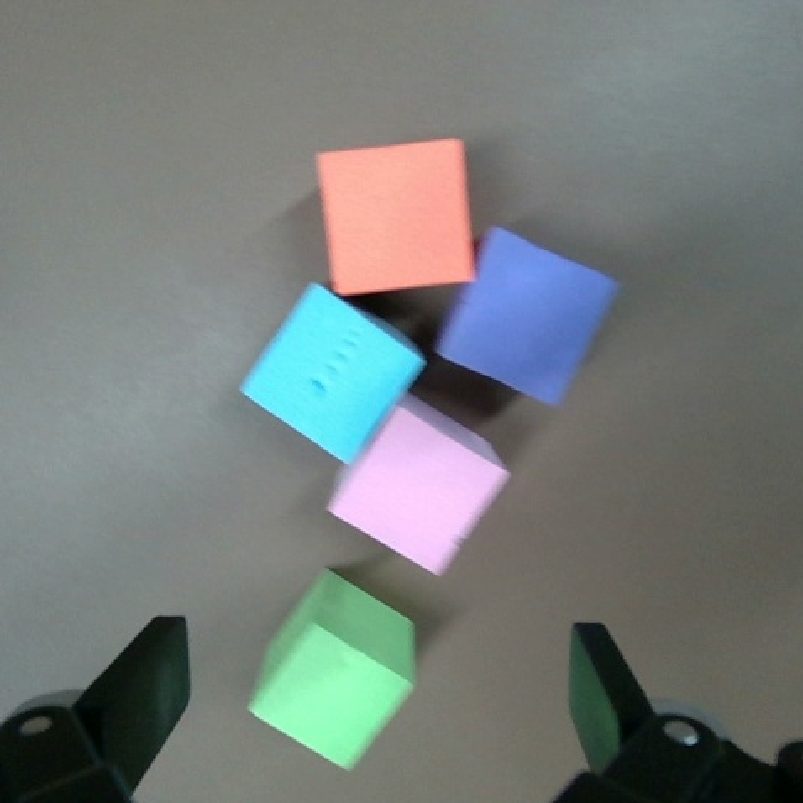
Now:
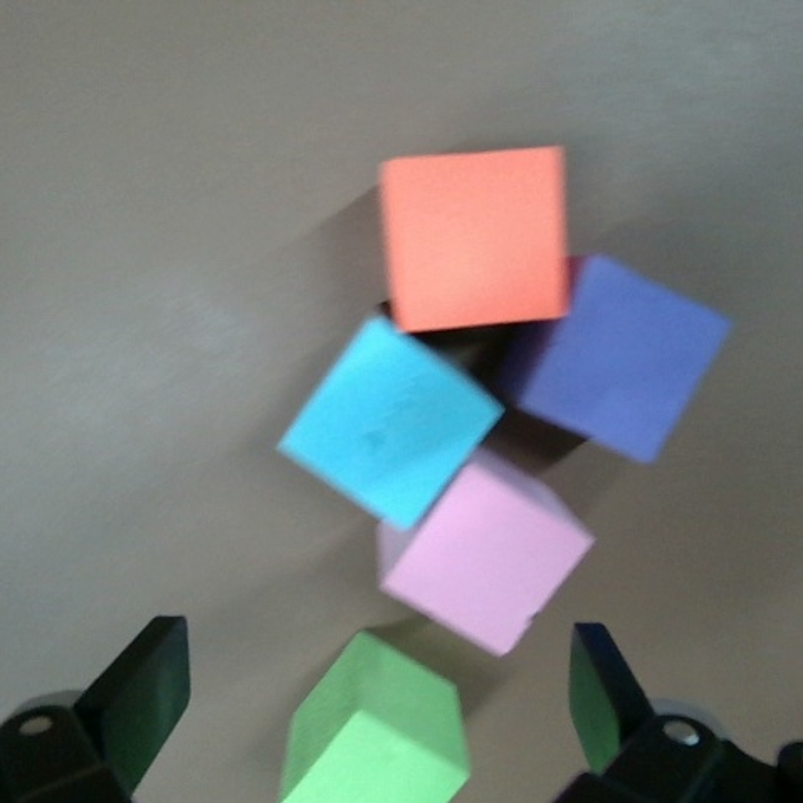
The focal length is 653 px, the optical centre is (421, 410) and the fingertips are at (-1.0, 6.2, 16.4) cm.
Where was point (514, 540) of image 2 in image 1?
[439, 471]
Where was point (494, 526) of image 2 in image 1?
[421, 460]
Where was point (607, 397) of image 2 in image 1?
[514, 347]
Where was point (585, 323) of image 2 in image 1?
[491, 285]
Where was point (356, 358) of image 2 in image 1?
[301, 316]
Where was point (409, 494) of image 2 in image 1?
[348, 433]
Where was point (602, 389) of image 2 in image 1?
[509, 341]
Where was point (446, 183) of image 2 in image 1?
[368, 170]
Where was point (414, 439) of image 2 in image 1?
[350, 384]
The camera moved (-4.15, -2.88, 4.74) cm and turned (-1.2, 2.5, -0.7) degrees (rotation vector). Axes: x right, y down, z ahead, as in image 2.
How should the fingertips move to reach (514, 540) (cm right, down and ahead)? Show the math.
Same point in image 1: (439, 471)
Lens distortion: small
Corrected for the turn = (439, 471) rotated by (1.2, -2.5, 0.7) degrees = (410, 457)
Parallax in x = 410 - 514 = -104 px
Pixels from centre = 410 - 421 = -11 px
Depth = (focal length * move right - pixels from centre * move ahead) / parallax = (653 * (-4.15) - (-11) * 4.74) / (-104) = (-2709.95 - (-52.14)) / (-104) = -2657.81 / (-104) = 25.6 cm
Right of the camera = (x - centre x) * depth / focal length = (514 - 421) * 25.6 / 653 = 3.6 cm
Down from the camera = (y - centre y) * depth / focal length = (540 - 410) * 25.6 / 653 = 5.1 cm
From the fingertips = (right, down, depth) - fingertips = (3.6, 5.1, 25.6) - (-1.0, 6.2, 16.4) = (4.6, -1.1, 9.2) cm
Between the fingers? no
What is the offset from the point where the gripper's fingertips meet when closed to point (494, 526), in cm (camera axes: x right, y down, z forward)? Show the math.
Same point in image 1: (421, 460)
Lens distortion: small
Corrected for the turn = (421, 460) rotated by (1.2, -2.5, 0.7) degrees = (392, 446)
Parallax in x = 392 - 494 = -102 px
Pixels from centre = 392 - 421 = -29 px
Depth = (focal length * move right - pixels from centre * move ahead) / parallax = (653 * (-4.15) - (-29) * 4.74) / (-102) = (-2709.95 - (-137.46)) / (-102) = -2572.49 / (-102) = 25.2 cm
Right of the camera = (x - centre x) * depth / focal length = (494 - 421) * 25.2 / 653 = 2.8 cm
Down from the camera = (y - centre y) * depth / focal length = (526 - 410) * 25.2 / 653 = 4.5 cm
From the fingertips = (right, down, depth) - fingertips = (2.8, 4.5, 25.2) - (-1.0, 6.2, 16.4) = (3.8, -1.7, 8.8) cm
Between the fingers? no
